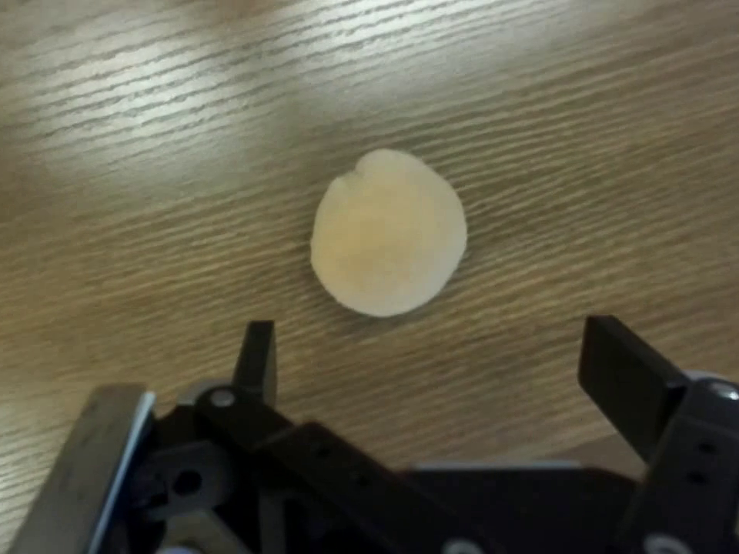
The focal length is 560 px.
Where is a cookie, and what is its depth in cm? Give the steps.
Pixel: (387, 235)
Edges: (335, 299), (437, 173)
Apparent size = √((437 - 335)² + (299 - 173)²) = 162 px
Actual size ≈ 5.9 cm
Distance = focal length × actual size / apparent size = 560 × 5.9 / 162 = 20.4 cm
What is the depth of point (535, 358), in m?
0.211
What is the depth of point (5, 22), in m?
0.205
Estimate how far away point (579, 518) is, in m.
0.084
